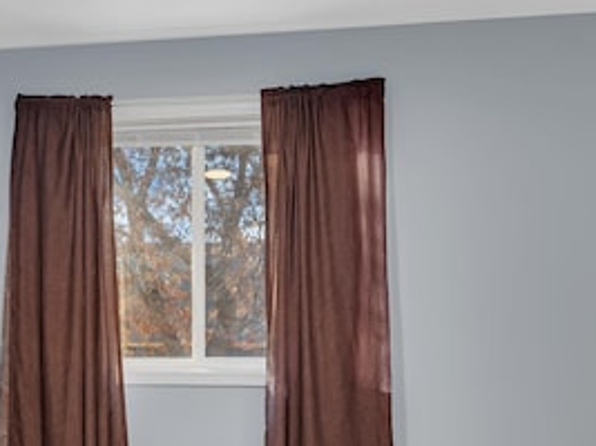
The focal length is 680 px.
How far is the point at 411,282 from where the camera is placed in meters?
3.23

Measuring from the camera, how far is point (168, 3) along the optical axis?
9.92ft

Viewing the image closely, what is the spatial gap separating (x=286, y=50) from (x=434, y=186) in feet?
3.07

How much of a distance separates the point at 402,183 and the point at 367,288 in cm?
52

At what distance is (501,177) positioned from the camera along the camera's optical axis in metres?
3.31

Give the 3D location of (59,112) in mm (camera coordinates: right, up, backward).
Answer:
(-1160, 529, -3243)

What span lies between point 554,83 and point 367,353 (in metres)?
1.47

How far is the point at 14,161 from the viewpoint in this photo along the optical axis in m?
3.19

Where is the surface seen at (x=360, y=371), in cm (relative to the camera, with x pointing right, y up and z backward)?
(27, -67, -306)

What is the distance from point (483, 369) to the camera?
10.4ft

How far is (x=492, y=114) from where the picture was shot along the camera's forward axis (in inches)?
132

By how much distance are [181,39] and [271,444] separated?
6.48 feet

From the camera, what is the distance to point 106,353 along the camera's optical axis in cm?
306

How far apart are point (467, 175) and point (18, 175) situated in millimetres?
2102

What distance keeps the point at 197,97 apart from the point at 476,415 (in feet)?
6.48

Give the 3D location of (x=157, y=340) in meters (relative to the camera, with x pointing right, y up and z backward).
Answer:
(-0.71, -0.59, -3.30)

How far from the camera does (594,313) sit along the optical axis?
3.22 m

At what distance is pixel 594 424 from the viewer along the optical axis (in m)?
3.15
